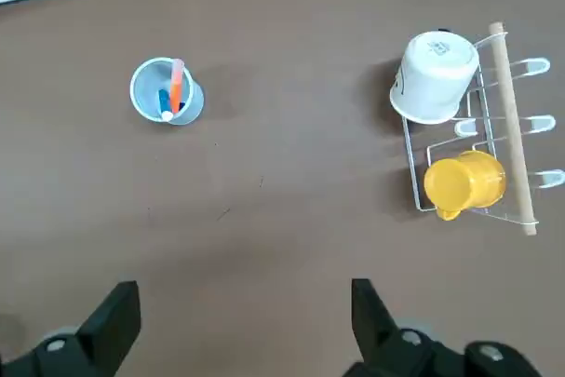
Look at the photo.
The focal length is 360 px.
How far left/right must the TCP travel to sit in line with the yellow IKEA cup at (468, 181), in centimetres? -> Right: 24.2 centimetres
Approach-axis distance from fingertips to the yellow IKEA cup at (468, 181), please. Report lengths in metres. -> 0.266 metres
